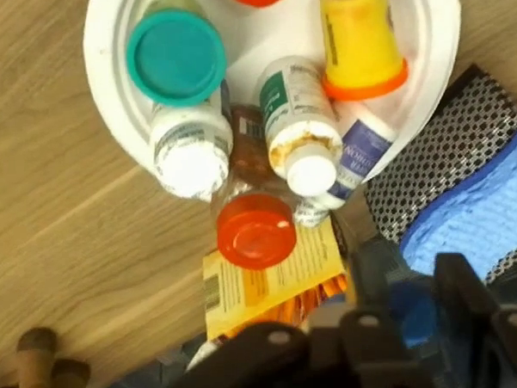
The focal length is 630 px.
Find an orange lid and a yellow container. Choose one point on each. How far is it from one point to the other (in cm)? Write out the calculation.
Orange lid: at (255, 229), depth ~ 34.3 cm
Yellow container: at (366, 65), depth ~ 35.2 cm
Offset in the image plane ~ 11.0 cm
Depth offset = 35.2 - 34.3 = 0.9 cm
Straight-line distance = sqrt(offset in the image plane**2 + depth offset**2) = sqrt(11.0**2 + 0.9**2) = 11.0 cm
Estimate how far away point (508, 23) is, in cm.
40.0
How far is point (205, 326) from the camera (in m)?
0.554
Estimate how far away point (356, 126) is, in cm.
38.2
